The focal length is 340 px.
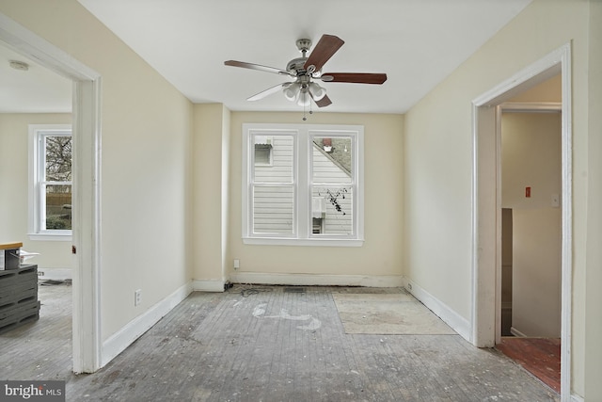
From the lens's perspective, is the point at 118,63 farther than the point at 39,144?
No

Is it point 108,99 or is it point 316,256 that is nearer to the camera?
point 108,99

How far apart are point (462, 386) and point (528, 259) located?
237 centimetres

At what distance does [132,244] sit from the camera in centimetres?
296

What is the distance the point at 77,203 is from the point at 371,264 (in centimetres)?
382

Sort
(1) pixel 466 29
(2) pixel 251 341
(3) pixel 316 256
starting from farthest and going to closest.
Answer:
(3) pixel 316 256
(2) pixel 251 341
(1) pixel 466 29

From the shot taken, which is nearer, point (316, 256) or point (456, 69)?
point (456, 69)

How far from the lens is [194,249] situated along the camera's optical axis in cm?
461

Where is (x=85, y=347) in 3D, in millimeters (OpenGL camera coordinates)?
(-1561, -1061, -2424)

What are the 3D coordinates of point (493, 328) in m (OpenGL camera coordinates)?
(1.67, -1.10, -2.90)

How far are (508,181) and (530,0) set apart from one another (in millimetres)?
2022

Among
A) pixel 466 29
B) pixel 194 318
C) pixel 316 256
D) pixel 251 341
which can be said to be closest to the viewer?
pixel 466 29

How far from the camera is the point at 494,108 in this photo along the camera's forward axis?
288 cm

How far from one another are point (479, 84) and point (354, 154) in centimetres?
234

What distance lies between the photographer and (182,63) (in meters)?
3.21

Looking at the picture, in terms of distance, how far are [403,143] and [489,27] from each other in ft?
8.32

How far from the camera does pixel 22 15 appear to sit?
1805 mm

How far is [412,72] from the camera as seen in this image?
3.38 metres

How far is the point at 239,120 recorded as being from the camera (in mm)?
4984

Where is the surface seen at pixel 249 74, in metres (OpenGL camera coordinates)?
(-0.53, 1.30, -3.46)

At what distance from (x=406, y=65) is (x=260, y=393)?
304 centimetres

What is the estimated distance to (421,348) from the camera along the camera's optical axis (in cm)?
290

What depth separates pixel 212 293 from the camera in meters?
4.50
